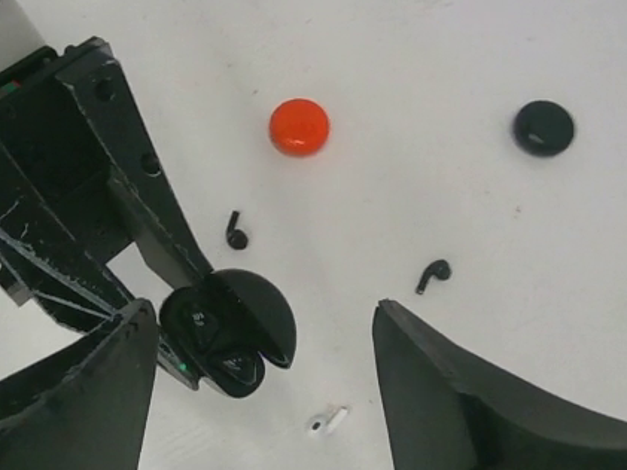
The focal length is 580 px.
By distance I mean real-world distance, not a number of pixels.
The estimated distance from the point at (468,118) to the point at (169,445) is 35 cm.
Of the point at (389,403) and the point at (256,36), the one farther from the camera is the point at (256,36).
The point at (169,445) appears at a camera distance of 38 cm.
The real-world distance between the point at (186,226) and the point at (457,37) is approximately 40 cm.
The z-distance from the camera to the point at (611,210) is 48 cm.
From where the picture was taken, the point at (457,37) is about 54 cm away.
When the point at (186,226) and the point at (468,118) are compared by camera distance, the farther is the point at (468,118).
A string stretched from the point at (389,403) to the point at (611,210) would measure 42 cm.
